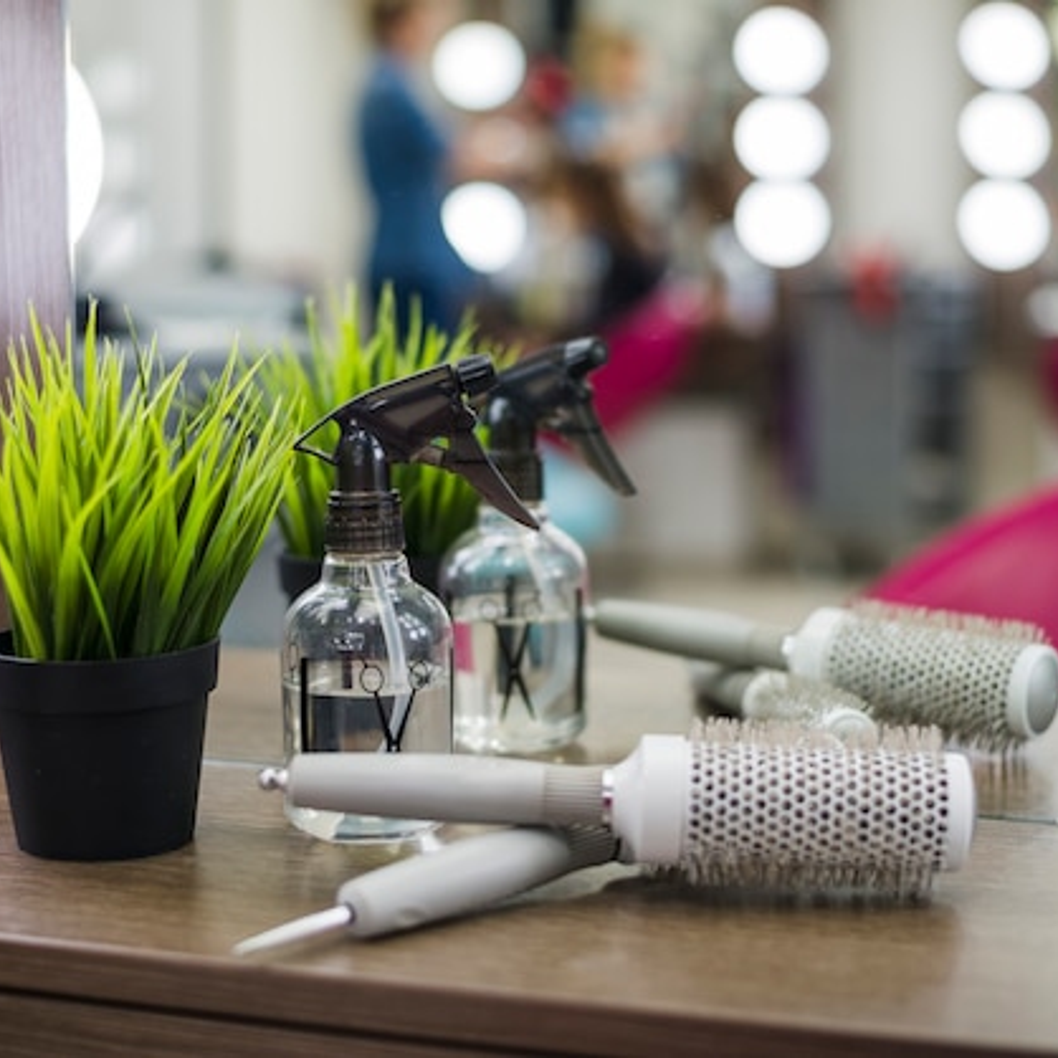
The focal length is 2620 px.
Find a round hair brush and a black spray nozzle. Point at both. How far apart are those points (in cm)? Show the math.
Round hair brush: at (699, 801), depth ≈ 84.4 cm
Black spray nozzle: at (418, 431), depth ≈ 91.8 cm
Offset across the image ≈ 15.2 cm
Depth offset = 91.8 − 84.4 = 7.4 cm
Straight-line distance = √(offset across the image² + depth offset²) = √(15.2² + 7.4²) = 16.9 cm
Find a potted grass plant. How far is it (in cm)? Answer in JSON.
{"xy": [112, 578], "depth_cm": 90.0}
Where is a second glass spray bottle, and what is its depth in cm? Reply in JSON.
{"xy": [373, 591], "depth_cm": 93.3}
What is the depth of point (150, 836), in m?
0.910
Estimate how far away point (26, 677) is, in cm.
88.5
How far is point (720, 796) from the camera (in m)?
0.843
